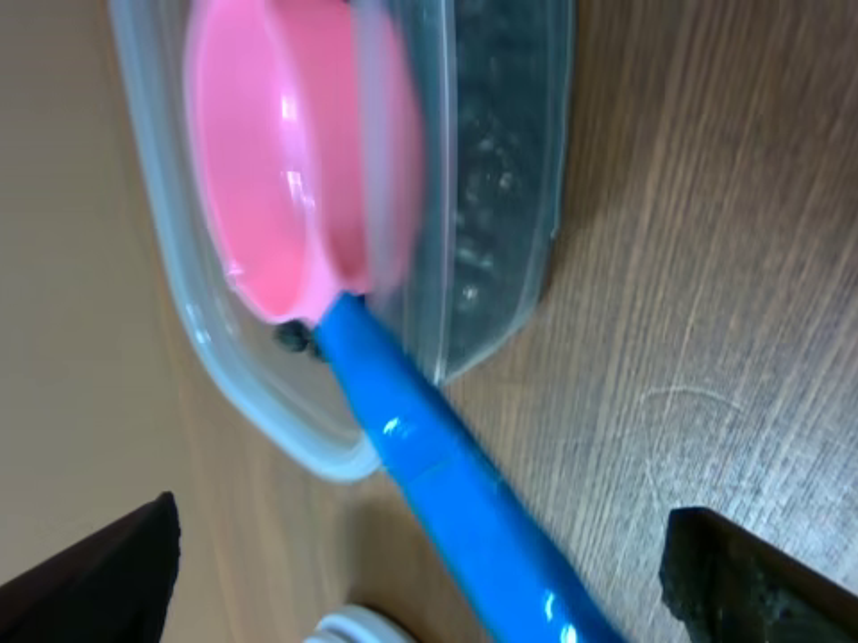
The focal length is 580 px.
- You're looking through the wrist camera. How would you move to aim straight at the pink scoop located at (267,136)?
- Left: 44 mm, up: 52 mm.
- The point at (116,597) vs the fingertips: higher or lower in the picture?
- Lower.
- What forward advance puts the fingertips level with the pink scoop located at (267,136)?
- Approx. 87 mm.
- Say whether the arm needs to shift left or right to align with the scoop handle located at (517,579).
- Right.
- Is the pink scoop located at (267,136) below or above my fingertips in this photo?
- Above.
